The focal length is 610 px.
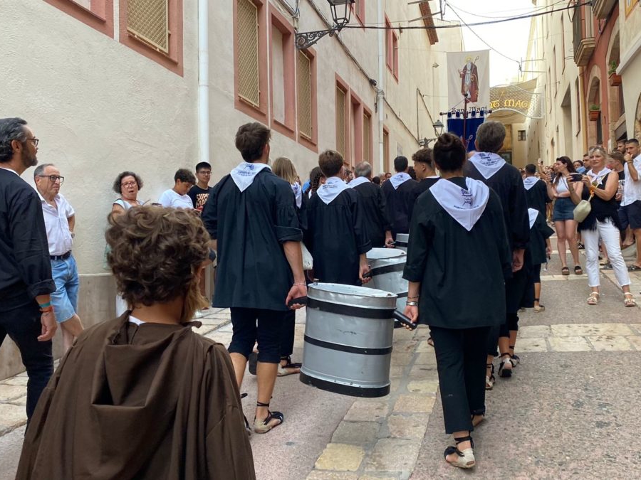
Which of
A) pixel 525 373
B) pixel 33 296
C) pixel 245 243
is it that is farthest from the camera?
pixel 525 373

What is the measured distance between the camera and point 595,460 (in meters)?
3.24

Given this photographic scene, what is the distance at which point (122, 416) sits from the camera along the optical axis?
1.40 metres

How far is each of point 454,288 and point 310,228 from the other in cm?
224

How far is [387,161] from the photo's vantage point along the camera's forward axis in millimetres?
21252

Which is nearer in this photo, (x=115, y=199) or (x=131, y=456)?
(x=131, y=456)

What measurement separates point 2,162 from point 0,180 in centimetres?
16

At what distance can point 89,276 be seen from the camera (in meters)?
6.26

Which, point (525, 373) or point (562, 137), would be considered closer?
point (525, 373)

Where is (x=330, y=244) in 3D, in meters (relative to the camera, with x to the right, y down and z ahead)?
(0.08, 0.04, 5.28)

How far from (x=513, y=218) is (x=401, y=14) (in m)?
21.8

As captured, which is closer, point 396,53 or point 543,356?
point 543,356

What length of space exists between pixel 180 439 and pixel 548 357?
4.47 m

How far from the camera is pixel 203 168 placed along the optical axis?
8.03 meters

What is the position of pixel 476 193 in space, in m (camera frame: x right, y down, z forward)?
(0.90, -0.27, 3.49)

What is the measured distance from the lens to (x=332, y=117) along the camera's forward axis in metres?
14.8

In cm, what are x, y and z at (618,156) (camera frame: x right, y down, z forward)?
(432, -122, 877)

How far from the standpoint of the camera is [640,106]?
1180 cm

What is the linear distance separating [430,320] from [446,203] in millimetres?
666

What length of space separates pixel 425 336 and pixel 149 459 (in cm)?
531

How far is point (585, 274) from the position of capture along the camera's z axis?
31.5ft

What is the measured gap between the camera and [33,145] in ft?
11.0

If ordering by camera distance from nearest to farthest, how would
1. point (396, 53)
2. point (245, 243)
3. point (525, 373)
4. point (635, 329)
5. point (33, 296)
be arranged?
point (33, 296), point (245, 243), point (525, 373), point (635, 329), point (396, 53)
